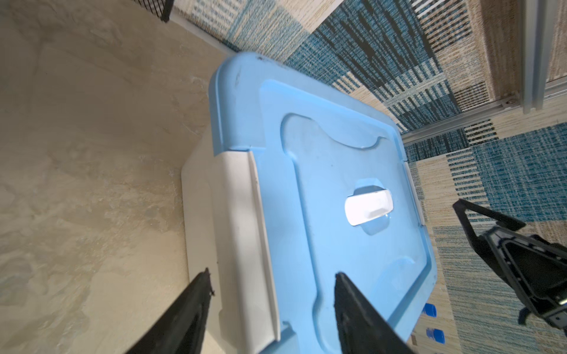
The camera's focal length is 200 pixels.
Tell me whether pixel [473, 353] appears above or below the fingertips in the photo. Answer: below
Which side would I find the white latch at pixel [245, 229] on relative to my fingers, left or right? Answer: left
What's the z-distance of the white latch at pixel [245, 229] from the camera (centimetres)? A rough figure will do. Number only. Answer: 11
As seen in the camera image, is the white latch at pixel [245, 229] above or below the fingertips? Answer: above
